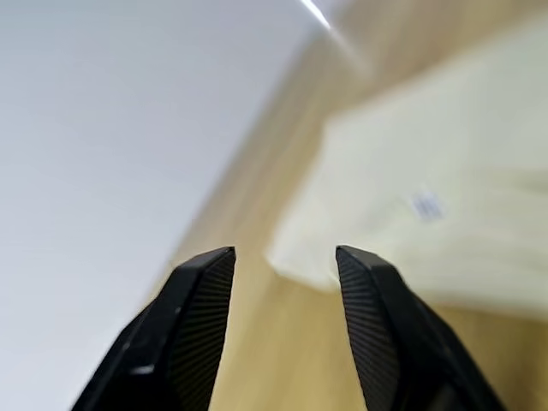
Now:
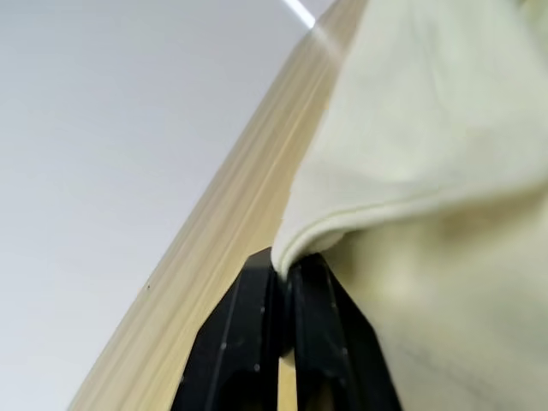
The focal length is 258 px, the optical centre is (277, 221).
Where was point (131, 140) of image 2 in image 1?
[159, 132]
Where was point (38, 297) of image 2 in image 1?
[83, 270]
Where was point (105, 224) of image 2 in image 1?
[139, 207]
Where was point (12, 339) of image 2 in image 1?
[61, 307]
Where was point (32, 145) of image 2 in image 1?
[76, 136]
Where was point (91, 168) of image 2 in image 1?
[126, 157]
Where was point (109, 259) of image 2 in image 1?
[143, 238]
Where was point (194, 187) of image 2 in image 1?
[215, 174]
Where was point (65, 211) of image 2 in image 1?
[105, 195]
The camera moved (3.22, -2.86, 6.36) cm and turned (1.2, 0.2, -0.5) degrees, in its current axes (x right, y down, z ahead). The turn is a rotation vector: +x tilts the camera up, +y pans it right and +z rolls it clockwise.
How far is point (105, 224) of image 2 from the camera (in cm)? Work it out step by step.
Match in image 1: (139, 207)
Lens distortion: small
Without the rotation = (139, 207) rotated by (-1.2, -0.2, 0.5) degrees = (138, 211)
Disparity in x = 138 − 105 = 33 px
Pixels from centre = 138 − 277 = -139 px
Depth = (focal length × move right − pixels from centre × move ahead) ÷ disparity = (258 × 3.22 − (-139) × 6.36) ÷ 33 = (830.76 − (-884.04)) ÷ 33 = 1714.8 ÷ 33 = 52.0 cm
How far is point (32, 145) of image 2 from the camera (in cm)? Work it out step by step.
Match in image 1: (76, 136)
Lens distortion: small
Without the rotation = (76, 136) rotated by (-1.2, -0.2, 0.5) degrees = (77, 140)
Disparity in x = 77 − 32 = 45 px
Pixels from centre = 77 − 277 = -200 px
Depth = (focal length × move right − pixels from centre × move ahead) ÷ disparity = (258 × 3.22 − (-200) × 6.36) ÷ 45 = (830.76 − (-1272)) ÷ 45 = 2102.76 ÷ 45 = 46.7 cm
